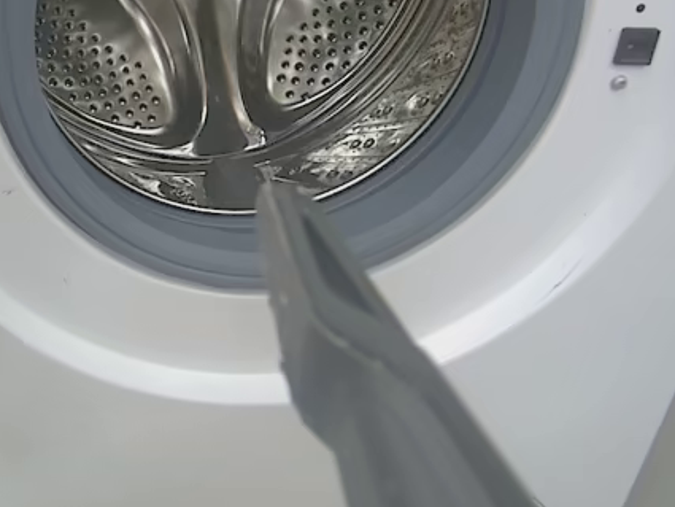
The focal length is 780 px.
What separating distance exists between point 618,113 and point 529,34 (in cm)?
8.1

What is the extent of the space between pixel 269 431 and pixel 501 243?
0.20 metres

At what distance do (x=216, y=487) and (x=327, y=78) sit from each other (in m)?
0.44

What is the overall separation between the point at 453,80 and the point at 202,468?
32.2cm

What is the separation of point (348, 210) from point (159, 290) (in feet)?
0.45

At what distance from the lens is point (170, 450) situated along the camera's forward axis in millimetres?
565

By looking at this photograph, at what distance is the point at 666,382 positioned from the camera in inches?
24.93

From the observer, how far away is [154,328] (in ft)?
1.73

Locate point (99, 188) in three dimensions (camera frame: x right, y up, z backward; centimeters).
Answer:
(-15.0, 4.0, -48.3)

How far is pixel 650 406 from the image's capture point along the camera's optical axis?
64.2 centimetres

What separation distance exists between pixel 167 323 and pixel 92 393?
0.230 ft

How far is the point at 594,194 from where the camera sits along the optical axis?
0.55 m

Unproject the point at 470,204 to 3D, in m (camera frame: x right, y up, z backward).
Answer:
(0.081, 0.033, -0.535)

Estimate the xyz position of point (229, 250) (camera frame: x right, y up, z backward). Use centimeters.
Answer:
(-7.0, 0.2, -51.7)

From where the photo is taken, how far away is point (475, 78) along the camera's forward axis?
0.52 metres

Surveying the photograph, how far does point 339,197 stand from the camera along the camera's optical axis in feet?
1.81

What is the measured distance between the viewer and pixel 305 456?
59.8 cm

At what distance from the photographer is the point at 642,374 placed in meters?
0.62
